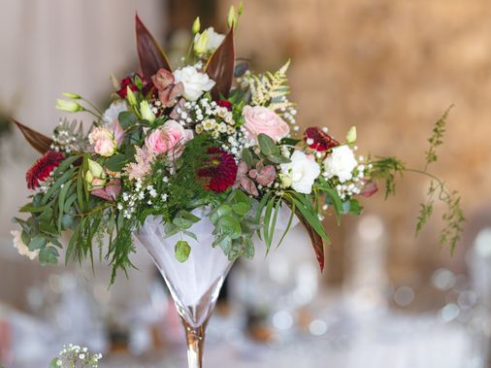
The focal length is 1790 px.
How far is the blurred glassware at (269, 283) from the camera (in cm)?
457.3
